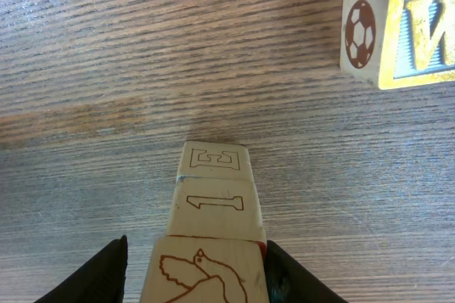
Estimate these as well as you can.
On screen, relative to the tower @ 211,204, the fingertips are lower.
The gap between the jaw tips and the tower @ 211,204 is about 1.9 cm.
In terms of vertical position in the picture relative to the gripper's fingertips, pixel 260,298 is further down.
